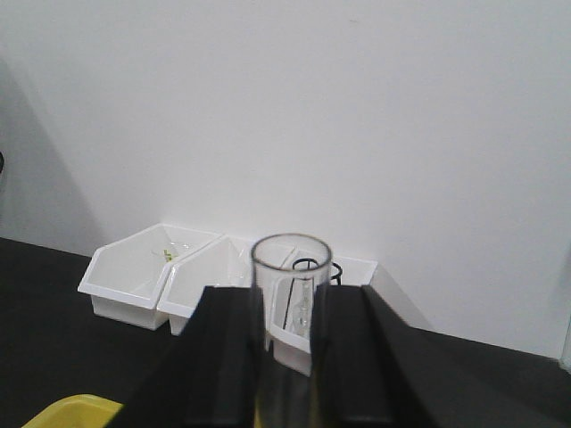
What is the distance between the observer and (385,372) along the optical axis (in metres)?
0.081

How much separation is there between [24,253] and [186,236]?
1.405ft

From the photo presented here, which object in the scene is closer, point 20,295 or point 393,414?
point 393,414

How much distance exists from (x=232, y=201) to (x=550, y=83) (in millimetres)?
585

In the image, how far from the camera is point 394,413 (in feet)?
0.243

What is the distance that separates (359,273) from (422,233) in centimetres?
13.3

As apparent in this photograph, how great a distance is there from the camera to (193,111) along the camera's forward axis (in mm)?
888

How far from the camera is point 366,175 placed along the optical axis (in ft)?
2.605

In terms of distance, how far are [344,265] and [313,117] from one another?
11.12 inches

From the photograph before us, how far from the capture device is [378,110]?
765mm

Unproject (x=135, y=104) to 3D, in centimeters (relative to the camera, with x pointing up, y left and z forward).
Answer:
(20.4, 31.5, 93.2)

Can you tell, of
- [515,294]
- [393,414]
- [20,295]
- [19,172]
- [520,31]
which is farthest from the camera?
[19,172]

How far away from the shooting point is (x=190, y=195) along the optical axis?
0.931 m

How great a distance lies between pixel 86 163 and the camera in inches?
39.64

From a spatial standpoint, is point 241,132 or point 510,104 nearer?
point 510,104

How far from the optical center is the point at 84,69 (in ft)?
3.143

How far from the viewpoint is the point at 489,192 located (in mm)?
731

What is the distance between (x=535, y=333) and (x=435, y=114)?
405 millimetres

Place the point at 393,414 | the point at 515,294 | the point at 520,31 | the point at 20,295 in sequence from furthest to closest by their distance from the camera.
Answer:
1. the point at 20,295
2. the point at 515,294
3. the point at 520,31
4. the point at 393,414

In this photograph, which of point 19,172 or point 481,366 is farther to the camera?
point 19,172

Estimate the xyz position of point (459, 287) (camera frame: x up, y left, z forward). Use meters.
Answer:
(-0.152, -0.307, 0.776)

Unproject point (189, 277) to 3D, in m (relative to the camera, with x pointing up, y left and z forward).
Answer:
(-0.135, 0.167, 0.775)

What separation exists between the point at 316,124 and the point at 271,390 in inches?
28.77
